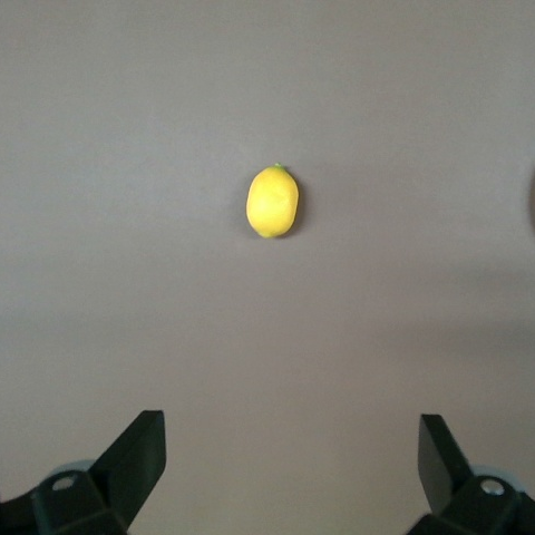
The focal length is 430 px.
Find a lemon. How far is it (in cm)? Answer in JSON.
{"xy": [273, 195], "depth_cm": 51.4}
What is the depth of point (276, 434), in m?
0.61
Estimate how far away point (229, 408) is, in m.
0.61
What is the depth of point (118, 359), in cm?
61.0
